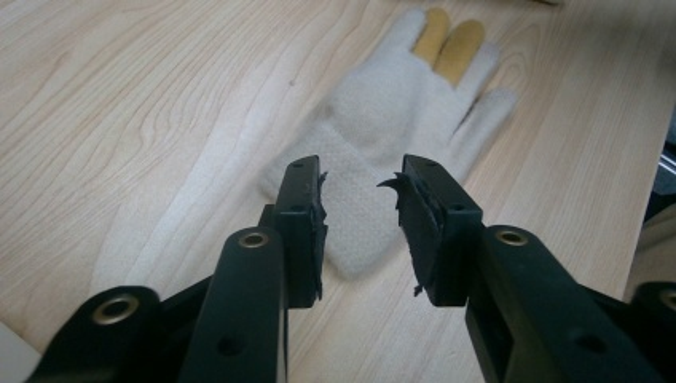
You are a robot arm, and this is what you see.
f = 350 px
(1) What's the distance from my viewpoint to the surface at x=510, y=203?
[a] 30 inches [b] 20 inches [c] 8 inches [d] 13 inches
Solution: c
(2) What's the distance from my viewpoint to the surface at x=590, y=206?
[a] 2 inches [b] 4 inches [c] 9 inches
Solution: c
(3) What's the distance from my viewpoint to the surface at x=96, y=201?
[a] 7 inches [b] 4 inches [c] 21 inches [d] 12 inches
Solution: a
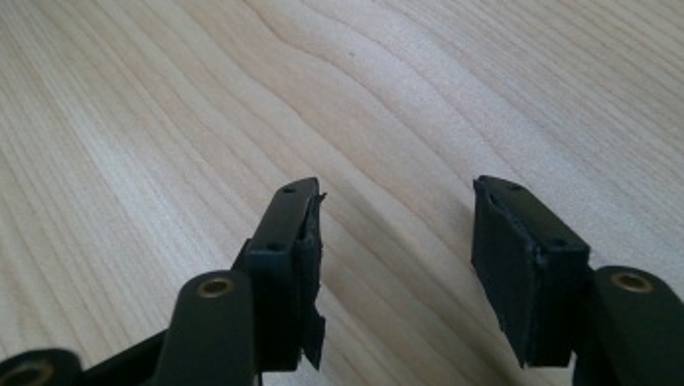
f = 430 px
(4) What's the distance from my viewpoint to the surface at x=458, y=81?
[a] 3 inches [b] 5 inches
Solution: b
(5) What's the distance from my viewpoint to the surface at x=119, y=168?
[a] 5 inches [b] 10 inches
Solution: a
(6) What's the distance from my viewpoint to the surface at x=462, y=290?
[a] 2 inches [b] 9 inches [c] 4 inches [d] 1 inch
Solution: c
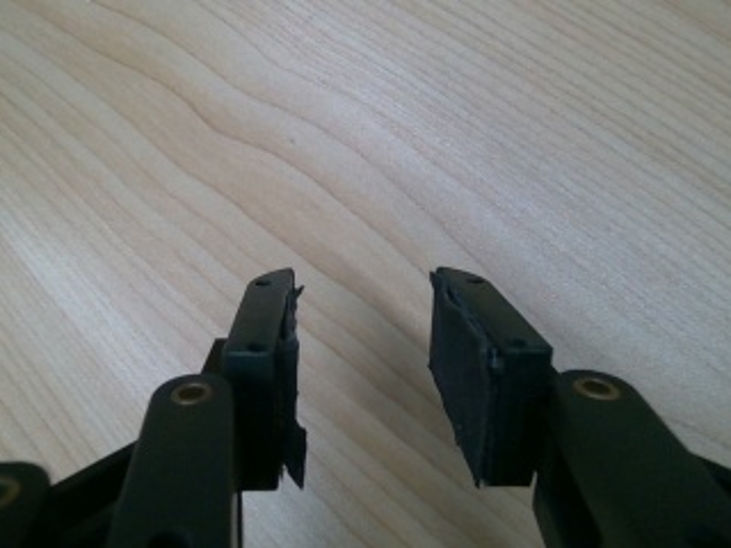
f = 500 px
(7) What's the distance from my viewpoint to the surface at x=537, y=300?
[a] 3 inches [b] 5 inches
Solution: b
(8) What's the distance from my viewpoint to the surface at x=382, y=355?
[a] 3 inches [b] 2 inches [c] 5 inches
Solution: c
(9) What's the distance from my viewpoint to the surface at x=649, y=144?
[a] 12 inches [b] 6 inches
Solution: b
